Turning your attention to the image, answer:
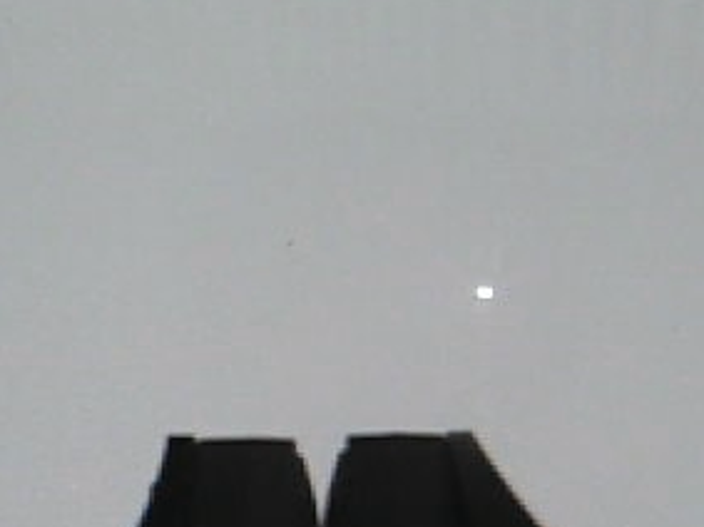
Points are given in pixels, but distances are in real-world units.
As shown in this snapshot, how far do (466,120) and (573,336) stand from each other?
0.511 feet

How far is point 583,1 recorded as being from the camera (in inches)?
25.22

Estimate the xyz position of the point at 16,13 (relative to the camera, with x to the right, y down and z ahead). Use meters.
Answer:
(-0.182, -0.135, 0.653)

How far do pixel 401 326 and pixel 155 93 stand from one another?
0.699 ft

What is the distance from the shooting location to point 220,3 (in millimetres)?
656

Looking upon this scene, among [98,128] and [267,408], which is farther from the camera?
[98,128]

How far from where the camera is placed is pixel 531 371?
0.392 m

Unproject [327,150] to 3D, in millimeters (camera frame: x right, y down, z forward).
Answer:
(-11, -48, 516)

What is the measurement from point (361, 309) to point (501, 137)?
0.134 meters

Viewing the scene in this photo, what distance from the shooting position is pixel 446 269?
440 mm

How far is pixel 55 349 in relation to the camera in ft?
1.343

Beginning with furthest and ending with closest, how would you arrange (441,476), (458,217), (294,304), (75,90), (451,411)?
(75,90), (458,217), (294,304), (451,411), (441,476)

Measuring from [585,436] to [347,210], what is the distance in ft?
0.483

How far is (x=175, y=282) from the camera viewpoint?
0.440 metres

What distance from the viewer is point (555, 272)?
0.436m

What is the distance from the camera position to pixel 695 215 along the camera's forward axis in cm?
46.4

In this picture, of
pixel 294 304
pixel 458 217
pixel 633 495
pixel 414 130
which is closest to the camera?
pixel 633 495

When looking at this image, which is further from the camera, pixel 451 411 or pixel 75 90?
pixel 75 90

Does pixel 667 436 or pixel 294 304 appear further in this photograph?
pixel 294 304

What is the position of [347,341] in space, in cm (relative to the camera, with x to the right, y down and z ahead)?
(-0.2, 2.6, 40.8)

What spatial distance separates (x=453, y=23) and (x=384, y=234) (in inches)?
7.93

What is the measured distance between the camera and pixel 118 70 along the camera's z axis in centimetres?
58.8

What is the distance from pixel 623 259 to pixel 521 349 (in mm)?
65
